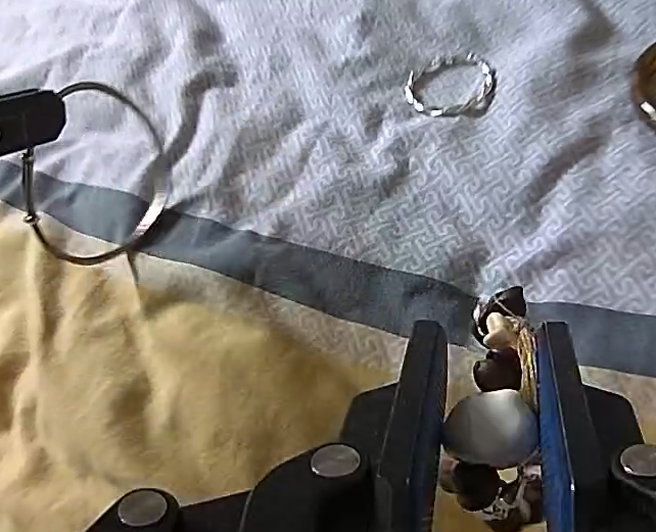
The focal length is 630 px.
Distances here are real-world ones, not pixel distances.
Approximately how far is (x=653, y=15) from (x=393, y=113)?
0.430 feet

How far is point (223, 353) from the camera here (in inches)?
8.91

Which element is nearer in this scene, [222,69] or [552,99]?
[552,99]

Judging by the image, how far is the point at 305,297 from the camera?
230 mm

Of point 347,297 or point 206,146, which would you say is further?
point 206,146

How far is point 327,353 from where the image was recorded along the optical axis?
0.216 meters

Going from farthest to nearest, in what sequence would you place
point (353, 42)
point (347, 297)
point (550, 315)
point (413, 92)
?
point (353, 42) → point (413, 92) → point (347, 297) → point (550, 315)

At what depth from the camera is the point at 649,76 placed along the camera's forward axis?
0.229m

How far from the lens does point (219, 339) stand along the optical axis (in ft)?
0.754

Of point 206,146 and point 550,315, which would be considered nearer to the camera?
point 550,315

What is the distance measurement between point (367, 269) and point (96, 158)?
0.533 ft

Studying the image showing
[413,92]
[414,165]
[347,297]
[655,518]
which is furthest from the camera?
[413,92]

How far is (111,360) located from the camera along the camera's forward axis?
23.8 centimetres

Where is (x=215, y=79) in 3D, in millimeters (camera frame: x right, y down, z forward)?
(-60, -92, 309)

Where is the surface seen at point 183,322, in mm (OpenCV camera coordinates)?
(-56, 22, 238)

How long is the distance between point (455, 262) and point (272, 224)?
75 millimetres

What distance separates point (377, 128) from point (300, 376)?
0.366 ft

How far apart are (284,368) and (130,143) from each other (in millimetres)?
151

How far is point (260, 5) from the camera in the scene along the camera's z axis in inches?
13.02

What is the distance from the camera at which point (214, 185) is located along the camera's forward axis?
10.63 inches

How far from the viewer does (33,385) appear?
9.61 inches

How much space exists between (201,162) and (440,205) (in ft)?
0.369

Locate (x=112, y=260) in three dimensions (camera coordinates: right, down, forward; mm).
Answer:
(-95, 0, 266)
